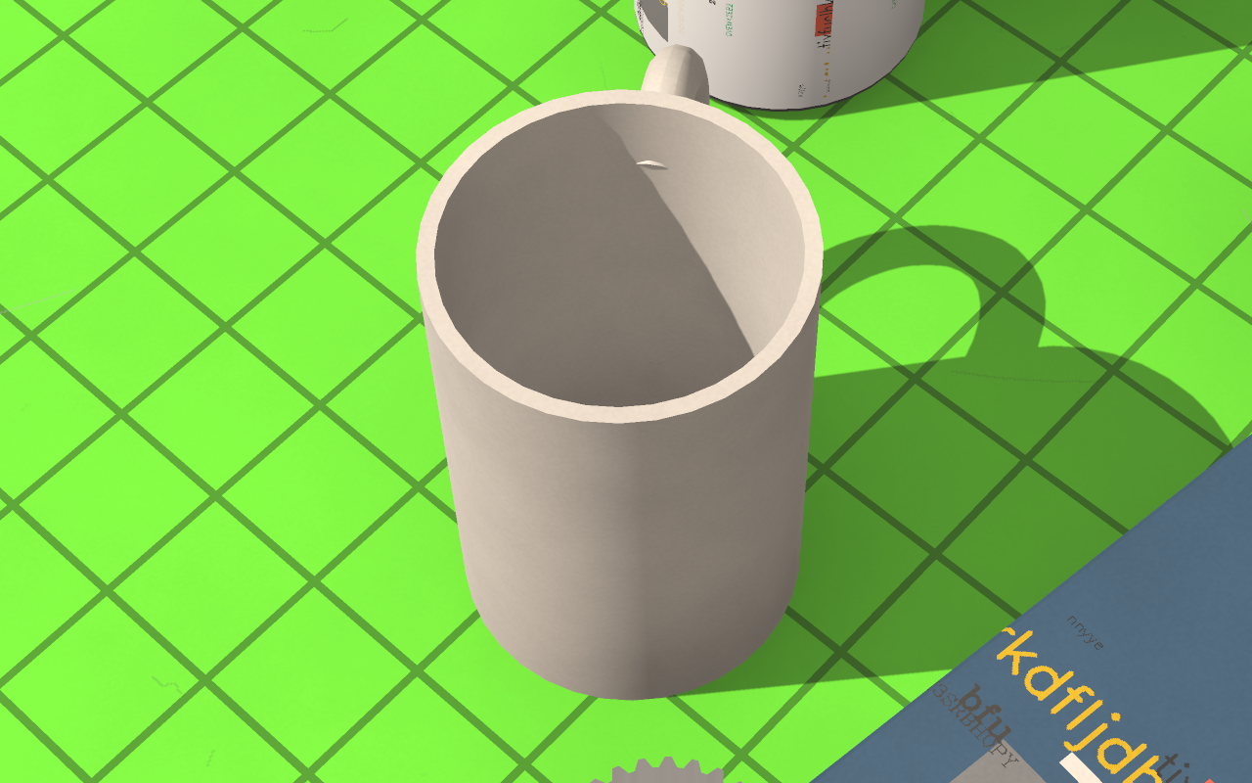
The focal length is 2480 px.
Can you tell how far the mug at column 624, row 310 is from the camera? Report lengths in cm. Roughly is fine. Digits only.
48
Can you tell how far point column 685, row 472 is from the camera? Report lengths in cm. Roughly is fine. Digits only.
41
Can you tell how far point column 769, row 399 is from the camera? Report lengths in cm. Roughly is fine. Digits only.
40
